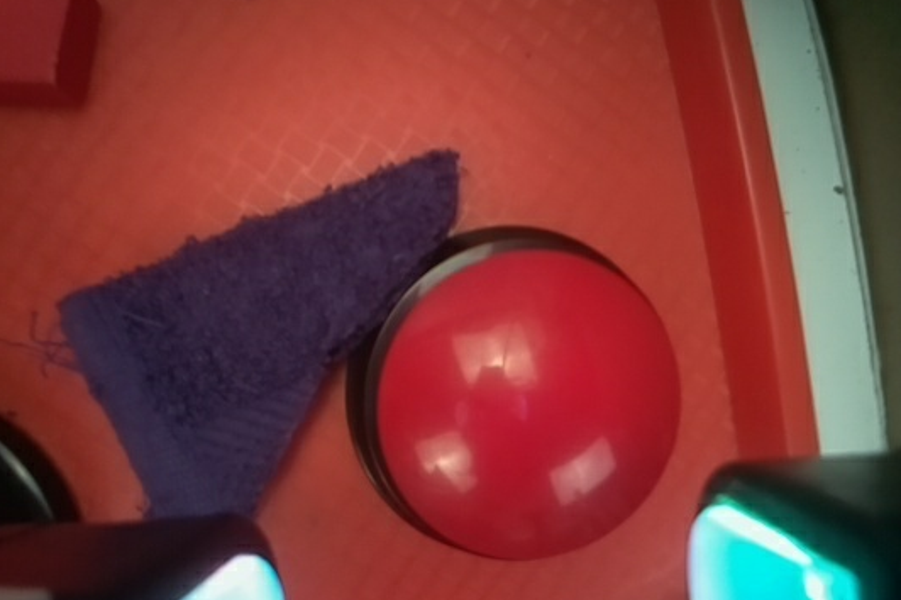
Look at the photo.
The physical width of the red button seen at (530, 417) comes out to 75 mm.
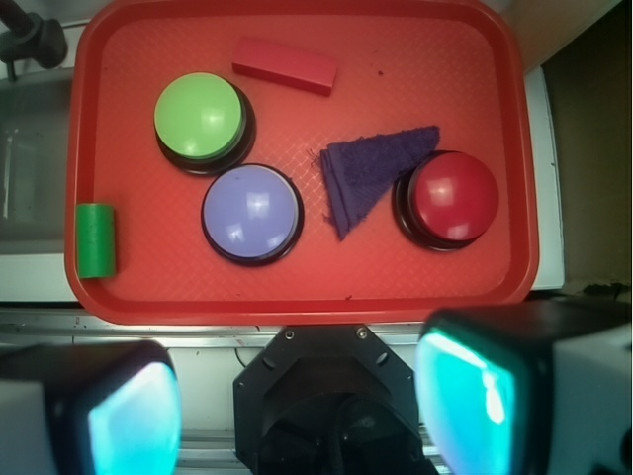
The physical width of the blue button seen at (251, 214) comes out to 77 mm.
